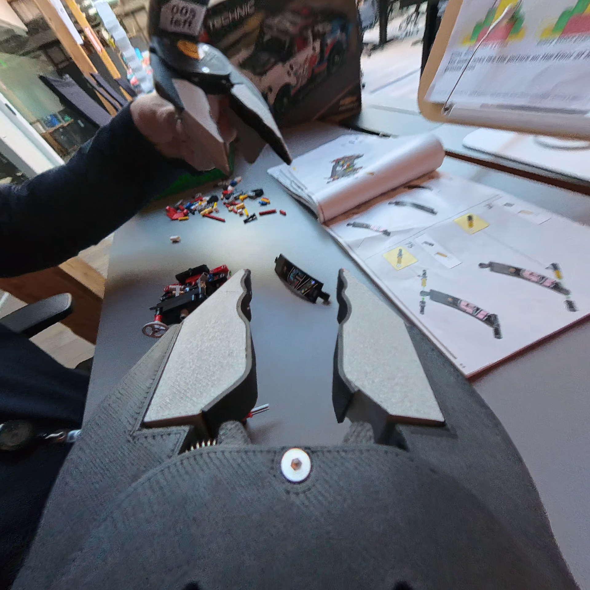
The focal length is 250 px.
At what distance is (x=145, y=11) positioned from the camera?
404.1cm

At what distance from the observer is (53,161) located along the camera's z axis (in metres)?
3.965

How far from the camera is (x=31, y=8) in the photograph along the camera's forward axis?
4.176 meters

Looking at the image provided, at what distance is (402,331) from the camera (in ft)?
0.295

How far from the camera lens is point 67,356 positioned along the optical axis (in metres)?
1.384

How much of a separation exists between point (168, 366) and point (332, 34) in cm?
77.4

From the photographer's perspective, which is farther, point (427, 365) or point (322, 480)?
point (427, 365)

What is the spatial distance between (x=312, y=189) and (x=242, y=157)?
1.209ft

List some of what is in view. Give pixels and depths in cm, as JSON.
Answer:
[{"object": "black-red assembly", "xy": [188, 293], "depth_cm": 26.3}, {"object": "set box", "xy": [287, 57], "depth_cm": 58.9}, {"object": "open instruction booklet", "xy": [447, 255], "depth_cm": 26.2}]

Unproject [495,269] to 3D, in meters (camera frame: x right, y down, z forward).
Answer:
(0.191, -0.024, 0.236)

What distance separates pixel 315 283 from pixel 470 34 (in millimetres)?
362

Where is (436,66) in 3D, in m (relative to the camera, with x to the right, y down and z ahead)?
(0.193, -0.312, 0.338)

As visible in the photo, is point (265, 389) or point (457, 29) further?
point (457, 29)

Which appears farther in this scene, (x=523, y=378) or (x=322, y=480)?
(x=523, y=378)

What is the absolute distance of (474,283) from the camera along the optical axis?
233mm

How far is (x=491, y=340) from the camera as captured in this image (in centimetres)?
19.7

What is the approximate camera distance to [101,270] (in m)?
1.952

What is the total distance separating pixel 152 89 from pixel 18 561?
15.098ft
